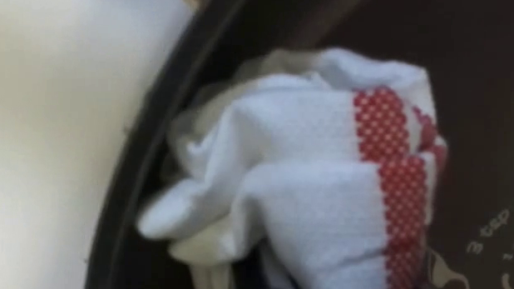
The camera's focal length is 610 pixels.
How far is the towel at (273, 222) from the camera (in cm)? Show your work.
Real size: about 6.5 cm
Edge pixels: (145, 207), (424, 240)
Size in the image = sqrt((424 - 145)^2 + (240 - 207)^2) = 281 px
Distance from the camera = focal length * real size / size in the image = 610 * 6.5 / 281 = 14.1 cm
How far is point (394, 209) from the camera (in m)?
0.131
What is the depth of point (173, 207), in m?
0.146
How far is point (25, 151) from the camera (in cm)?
19.0
